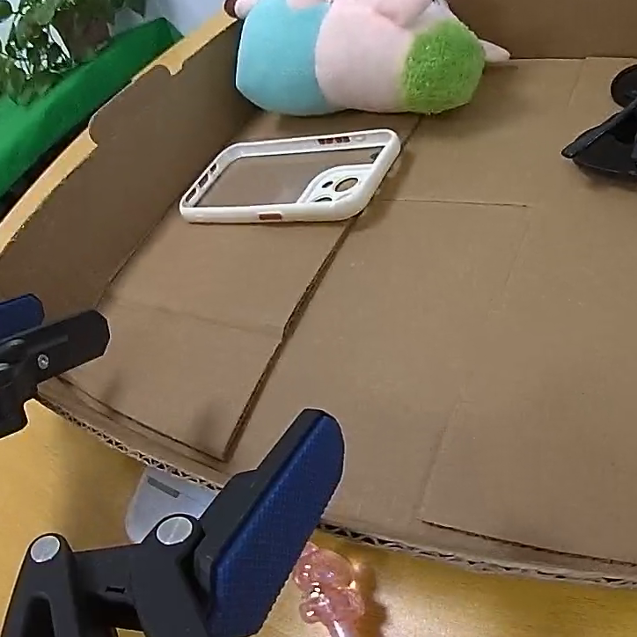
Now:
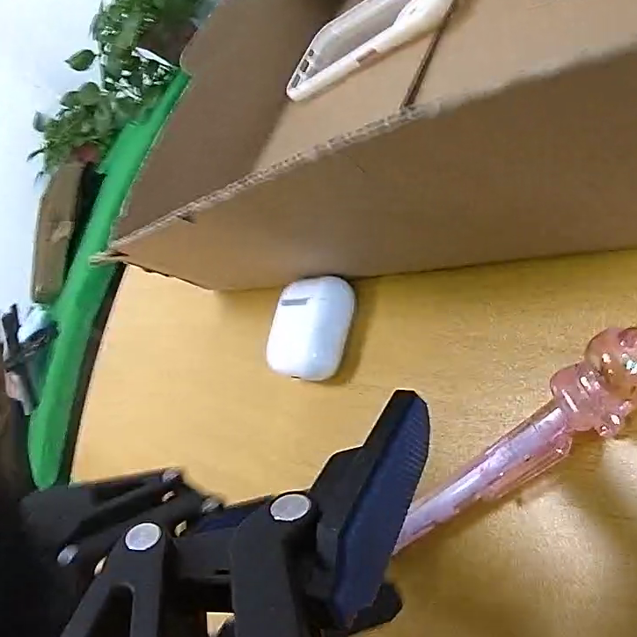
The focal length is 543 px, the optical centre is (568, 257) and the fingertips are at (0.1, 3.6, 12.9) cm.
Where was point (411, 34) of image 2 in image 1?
[319, 216]
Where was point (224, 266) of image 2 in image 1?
[63, 399]
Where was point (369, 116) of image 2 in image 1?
[251, 296]
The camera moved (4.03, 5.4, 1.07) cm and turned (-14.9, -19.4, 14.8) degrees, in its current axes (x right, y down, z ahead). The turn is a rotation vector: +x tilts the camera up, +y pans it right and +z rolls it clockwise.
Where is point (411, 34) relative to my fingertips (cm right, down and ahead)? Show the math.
Match in image 1: (319, 216)
Lens distortion: too large to triangulate
Depth by eye ≈ 28.4 cm
Right of the camera ≈ -9.0 cm
Down from the camera ≈ -12.8 cm
From the fingertips = (right, down, depth) - fingertips = (-9.0, -12.8, 28.4) - (0.1, 3.6, 12.9) = (-9.1, -16.4, 15.5) cm
Is that point where the fingertips would close? no
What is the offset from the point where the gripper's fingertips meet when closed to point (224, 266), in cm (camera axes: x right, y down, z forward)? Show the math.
Match in image 1: (63, 399)
Lens distortion: too large to triangulate
Depth by eye ≈ 21.9 cm
Right of the camera ≈ -16.2 cm
Down from the camera ≈ 0.4 cm
From the fingertips = (right, down, depth) - fingertips = (-16.2, 0.4, 21.9) - (0.1, 3.6, 12.9) = (-16.3, -3.2, 9.0) cm
Is that point where the fingertips would close? no
